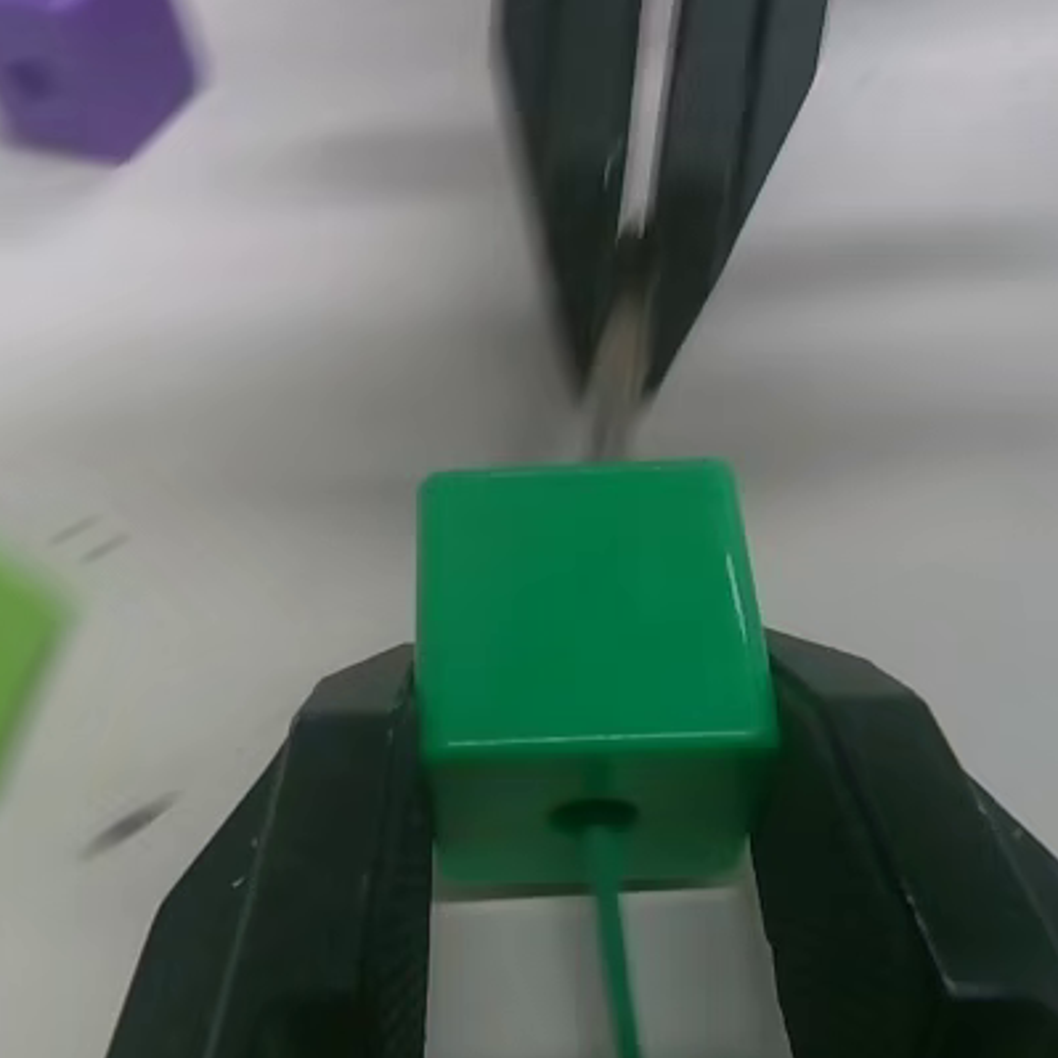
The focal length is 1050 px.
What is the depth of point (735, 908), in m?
0.095
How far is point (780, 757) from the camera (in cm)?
7.9
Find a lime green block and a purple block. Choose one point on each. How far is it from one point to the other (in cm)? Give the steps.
Lime green block: at (592, 650), depth ≈ 8.2 cm
Purple block: at (70, 27), depth ≈ 16.9 cm
Offset in the image plane ≈ 12.3 cm
Depth offset = 16.9 - 8.2 = 8.7 cm
Straight-line distance = √(offset in the image plane² + depth offset²) = √(12.3² + 8.7²) = 15.1 cm
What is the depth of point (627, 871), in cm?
9.4
